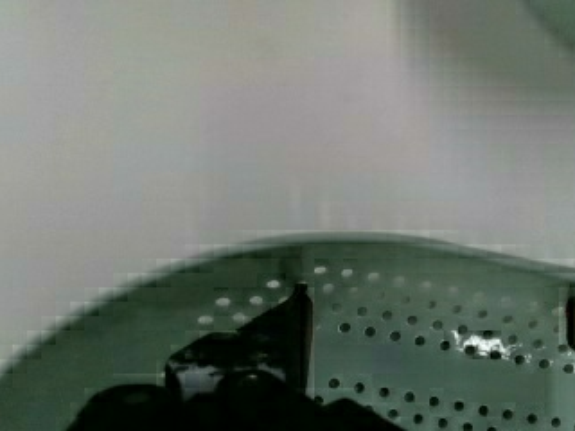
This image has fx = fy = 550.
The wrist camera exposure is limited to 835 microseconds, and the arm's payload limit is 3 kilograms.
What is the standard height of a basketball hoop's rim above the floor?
10 feet (about 3.05 metres)
Tell me the distance between the camera and the surface at (487, 27).
18.7 cm
Looking at this photo, what's the depth of the surface at (155, 288)?
19.9 cm
Camera distance of the strainer at (406, 297)?
19.0 cm
Camera-to-surface at (521, 207) range?
18.8 cm
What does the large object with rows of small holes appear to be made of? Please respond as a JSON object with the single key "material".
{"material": "metal or hard plastic"}
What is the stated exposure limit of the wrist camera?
835 microseconds
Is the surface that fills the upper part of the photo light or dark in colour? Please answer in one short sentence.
The surface is light in colour.
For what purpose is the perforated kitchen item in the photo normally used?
Draining liquid from food
